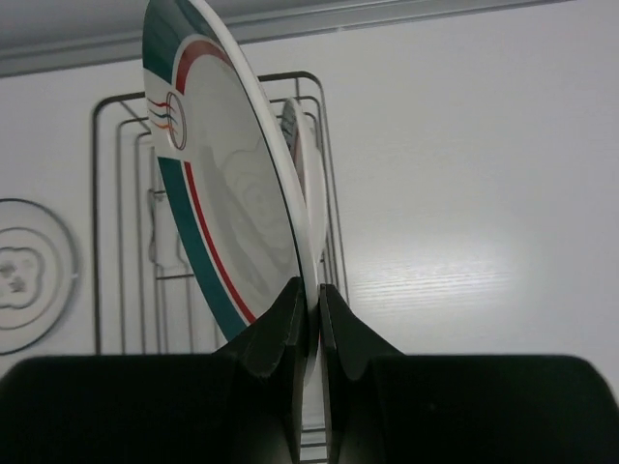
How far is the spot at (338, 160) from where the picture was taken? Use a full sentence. The spot at (338, 160) has a depth from the camera of 49.5 cm.
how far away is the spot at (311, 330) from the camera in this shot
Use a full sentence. Looking through the camera, the spot at (311, 330) is about 12.1 cm away.
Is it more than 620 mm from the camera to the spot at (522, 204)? No.
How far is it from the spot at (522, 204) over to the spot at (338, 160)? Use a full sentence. The spot at (338, 160) lies at a distance from the spot at (522, 204) of about 23.9 cm.
